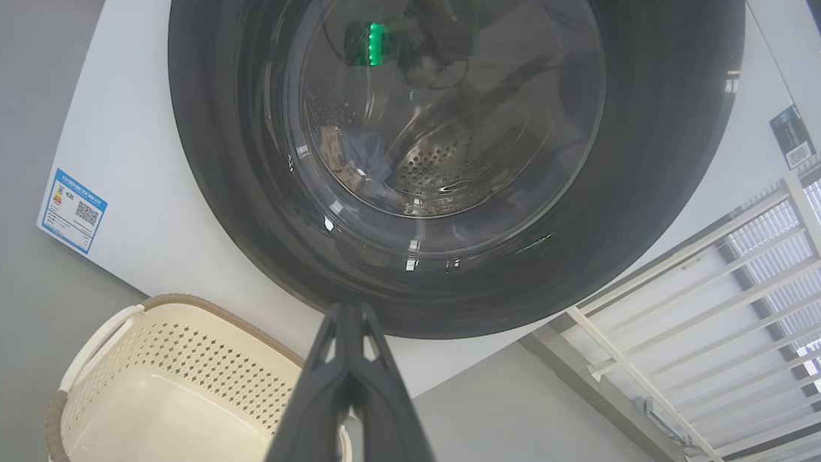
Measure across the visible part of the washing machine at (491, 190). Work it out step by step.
Real size ≈ 80.3 cm
Edge pixels: (44, 190), (760, 190)
Apparent size = 760 − 44 = 716 px
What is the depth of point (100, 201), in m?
0.436
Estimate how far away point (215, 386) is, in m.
0.516
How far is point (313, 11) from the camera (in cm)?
31.9
